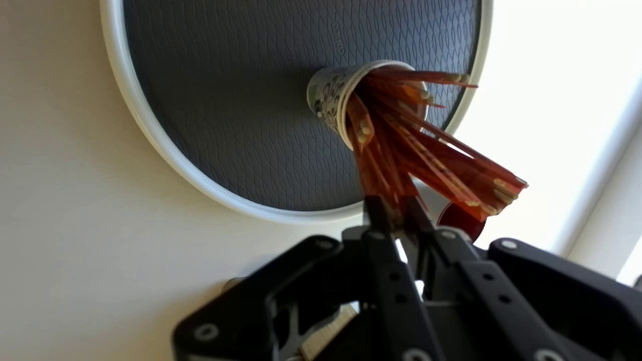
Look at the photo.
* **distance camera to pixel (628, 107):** 731 mm.
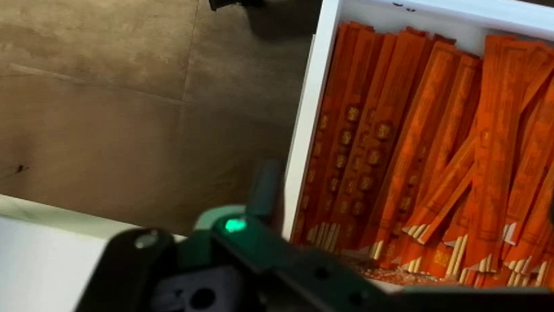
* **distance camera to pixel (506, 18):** 387 mm.
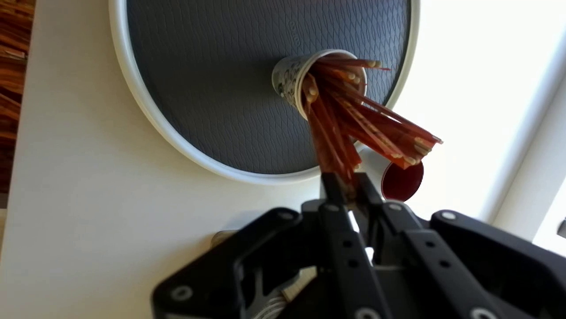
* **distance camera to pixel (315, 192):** 593 mm.
